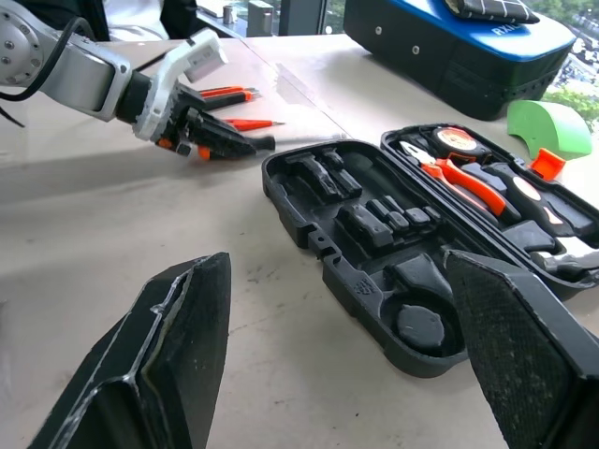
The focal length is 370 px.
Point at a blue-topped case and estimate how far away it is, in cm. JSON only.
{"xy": [479, 65], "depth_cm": 48.4}
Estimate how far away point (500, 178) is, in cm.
38.8
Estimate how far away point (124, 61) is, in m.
0.307
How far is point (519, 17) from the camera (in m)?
0.518
